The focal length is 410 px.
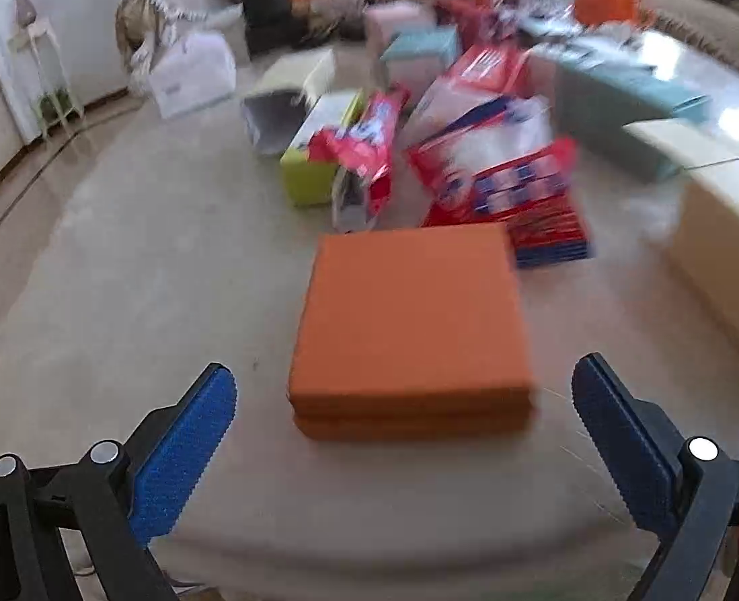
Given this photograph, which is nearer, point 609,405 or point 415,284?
point 609,405

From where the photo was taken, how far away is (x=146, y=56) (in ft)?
3.865

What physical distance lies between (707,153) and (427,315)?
135 mm

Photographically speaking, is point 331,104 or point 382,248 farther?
point 331,104

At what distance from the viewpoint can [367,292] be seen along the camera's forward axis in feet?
0.412

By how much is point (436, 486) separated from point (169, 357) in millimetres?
120

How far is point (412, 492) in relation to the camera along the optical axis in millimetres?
112

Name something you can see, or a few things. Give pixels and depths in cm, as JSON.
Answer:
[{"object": "orange box", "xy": [410, 321], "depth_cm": 11.5}]

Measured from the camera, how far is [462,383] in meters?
0.100

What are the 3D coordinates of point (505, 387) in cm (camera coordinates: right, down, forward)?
(3.3, 2.2, 9.8)

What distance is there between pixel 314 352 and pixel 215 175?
204mm

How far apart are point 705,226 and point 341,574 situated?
173 mm

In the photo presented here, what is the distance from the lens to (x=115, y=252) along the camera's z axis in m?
0.224

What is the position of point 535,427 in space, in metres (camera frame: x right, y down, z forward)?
(0.050, 0.040, 0.117)

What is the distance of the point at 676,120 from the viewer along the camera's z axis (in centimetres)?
14.2

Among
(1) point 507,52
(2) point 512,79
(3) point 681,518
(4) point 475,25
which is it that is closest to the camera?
(3) point 681,518

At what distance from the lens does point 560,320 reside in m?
0.140

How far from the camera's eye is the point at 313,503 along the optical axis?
114mm
